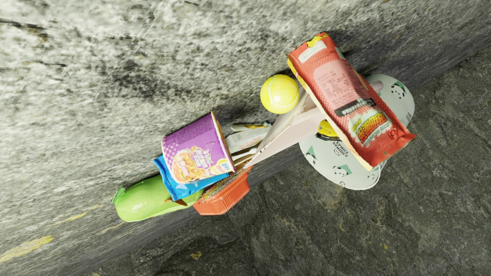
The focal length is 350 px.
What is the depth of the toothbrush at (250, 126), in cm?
81.6
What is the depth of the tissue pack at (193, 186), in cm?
70.8
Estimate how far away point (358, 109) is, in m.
0.486
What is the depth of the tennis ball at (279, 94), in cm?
58.4
